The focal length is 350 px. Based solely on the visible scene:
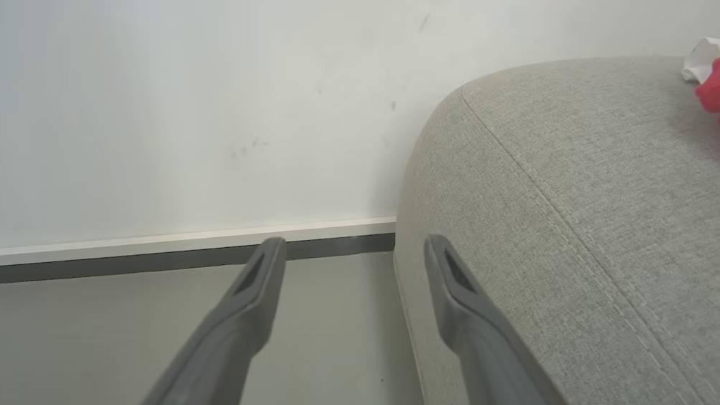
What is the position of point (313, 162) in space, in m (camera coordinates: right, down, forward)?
(-0.061, -0.052, 0.469)

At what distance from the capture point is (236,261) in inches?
21.56

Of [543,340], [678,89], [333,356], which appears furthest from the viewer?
[333,356]

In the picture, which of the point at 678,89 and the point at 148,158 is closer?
the point at 678,89

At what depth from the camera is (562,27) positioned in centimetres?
39.9

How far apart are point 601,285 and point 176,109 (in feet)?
1.444

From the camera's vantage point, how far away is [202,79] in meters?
0.400

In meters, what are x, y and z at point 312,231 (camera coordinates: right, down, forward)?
(-0.071, 0.044, 0.525)

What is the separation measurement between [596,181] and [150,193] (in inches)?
19.77

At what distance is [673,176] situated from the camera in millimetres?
145

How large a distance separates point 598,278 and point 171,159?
18.36 inches

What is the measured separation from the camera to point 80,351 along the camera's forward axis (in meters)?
0.442

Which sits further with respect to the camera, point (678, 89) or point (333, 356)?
point (333, 356)

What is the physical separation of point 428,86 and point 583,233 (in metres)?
0.317

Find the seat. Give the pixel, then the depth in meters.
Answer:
(588, 203), 0.155 meters

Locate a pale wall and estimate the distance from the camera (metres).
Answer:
(159,97), 0.406 metres

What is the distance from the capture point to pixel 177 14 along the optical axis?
0.364 meters

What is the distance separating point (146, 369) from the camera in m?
0.421

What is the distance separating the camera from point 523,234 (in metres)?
0.170
